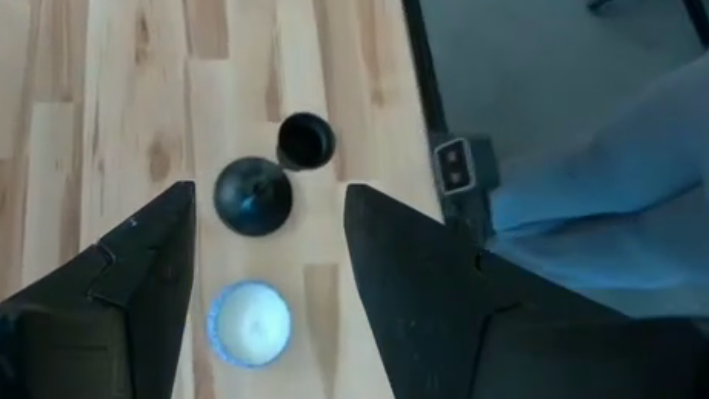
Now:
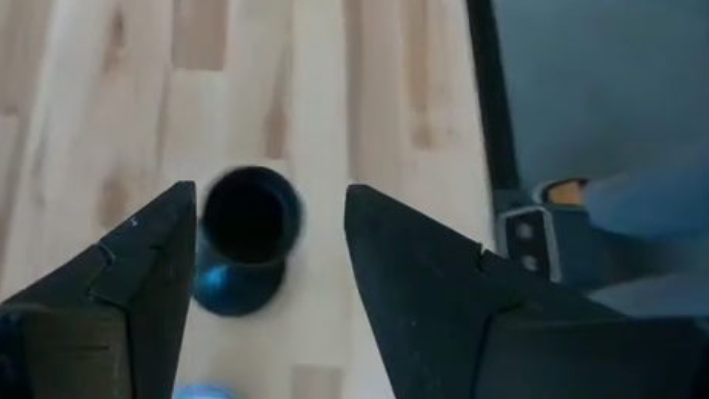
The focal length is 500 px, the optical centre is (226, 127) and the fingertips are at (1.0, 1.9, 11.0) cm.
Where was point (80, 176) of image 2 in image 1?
[130, 147]
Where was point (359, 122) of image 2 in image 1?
[332, 89]
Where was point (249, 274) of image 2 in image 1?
[269, 204]
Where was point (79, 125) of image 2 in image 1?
[123, 108]
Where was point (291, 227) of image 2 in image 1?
[327, 148]
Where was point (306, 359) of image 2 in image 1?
[313, 260]
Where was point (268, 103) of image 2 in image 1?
[265, 82]
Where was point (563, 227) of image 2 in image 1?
[476, 150]
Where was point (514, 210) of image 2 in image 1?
[443, 144]
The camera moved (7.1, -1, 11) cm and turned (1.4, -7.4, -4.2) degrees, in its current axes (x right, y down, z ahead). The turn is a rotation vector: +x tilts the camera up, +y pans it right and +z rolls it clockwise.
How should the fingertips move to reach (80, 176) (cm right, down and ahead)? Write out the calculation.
In image 1: (130, 147)
Lens distortion: small
Corrected for the turn = (130, 147) rotated by (-1.4, 7.4, 4.2) degrees = (194, 154)
Parallax in x = 194 − 80 = 114 px
Pixels from centre = 194 − 226 = -32 px
Depth = (focal length × move right − pixels from centre × move ahead) ÷ parallax = (500 × 7.1 − (-32) × 11) ÷ 114 = (3550 − (-352)) ÷ 114 = 3902 ÷ 114 = 34.2 cm
Right of the camera = (x − centre x) × depth ÷ focal length = (80 − 226) × 34.2 ÷ 500 = -10.0 cm
Down from the camera = (y − centre y) × depth ÷ focal length = (176 − 127) × 34.2 ÷ 500 = 3.4 cm
Offset = (right, down, depth) − fingertips = (-10.0, 3.4, 34.2) − (1.0, 1.9, 11.0) = (-11.0, 1.5, 23.2) cm
Between the fingers? no
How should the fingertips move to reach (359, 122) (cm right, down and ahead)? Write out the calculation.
In image 1: (332, 89)
Lens distortion: small
Corrected for the turn = (332, 89) rotated by (-1.4, 7.4, 4.2) degrees = (404, 111)
Parallax in x = 404 − 359 = 45 px
Pixels from centre = 404 − 226 = 178 px
Depth = (focal length × move right − pixels from centre × move ahead) ÷ parallax = (500 × 7.1 − 178 × 11) ÷ 45 = (3550 − 1958) ÷ 45 = 1592 ÷ 45 = 35.4 cm
Right of the camera = (x − centre x) × depth ÷ focal length = (359 − 226) × 35.4 ÷ 500 = 9.4 cm
Down from the camera = (y − centre y) × depth ÷ focal length = (122 − 127) × 35.4 ÷ 500 = -0.4 cm
Offset = (right, down, depth) − fingertips = (9.4, -0.4, 35.4) − (1.0, 1.9, 11.0) = (8.4, -2.3, 24.4) cm
Between the fingers? no
